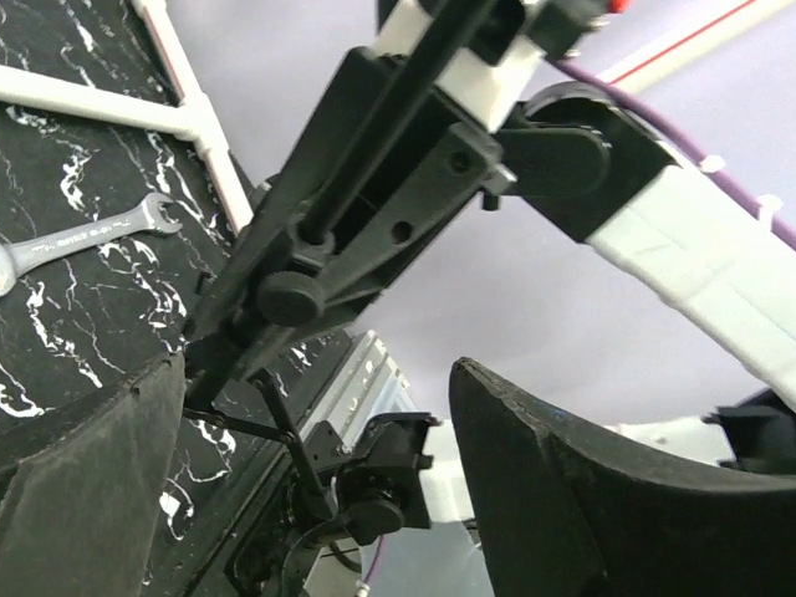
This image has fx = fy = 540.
Fingertips to the silver open-ended wrench at (11,260), what's the distance?
304mm
